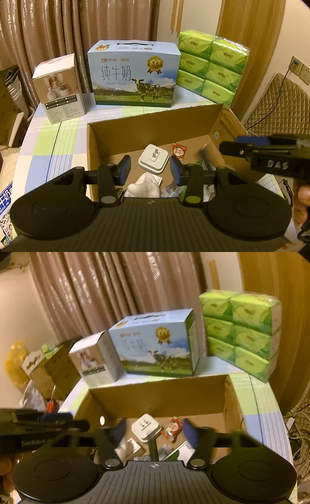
Query: Estimate the distance that separates the white plug adapter seen at (x=153, y=161) and the surface at (x=153, y=66). Use a full sentence.
Result: The Euclidean distance from the white plug adapter seen at (x=153, y=161) to the surface at (x=153, y=66) measures 26.2 cm.
Query: Estimate how far from the lens the surface at (x=69, y=77) is. Use a full sentence.
Result: The camera sees the surface at (x=69, y=77) at a depth of 33.8 cm.
Query: Could you work out the distance between the red snack packet seen at (x=179, y=151) and the white cloth seen at (x=145, y=186)? Use a full sentence.
Result: The 3D distance between the red snack packet seen at (x=179, y=151) and the white cloth seen at (x=145, y=186) comes to 15.9 cm.
Query: Distance of the small white product box seen at (x=60, y=89) relative to the blue milk carton seen at (x=134, y=73)? Use a full sentence.
Result: Taking depth into account, the blue milk carton seen at (x=134, y=73) and the small white product box seen at (x=60, y=89) are 22.4 cm apart.
Query: Is the blue milk carton seen at (x=134, y=73) located more distant from the camera compared to the white cloth seen at (x=145, y=186)? Return a boolean.
Result: True
Query: Need the farther of the open cardboard box seen at (x=151, y=124) and the surface at (x=94, y=37) from the camera. Use a full sentence.
Result: For the open cardboard box seen at (x=151, y=124) versus the surface at (x=94, y=37), the deeper object is the surface at (x=94, y=37).
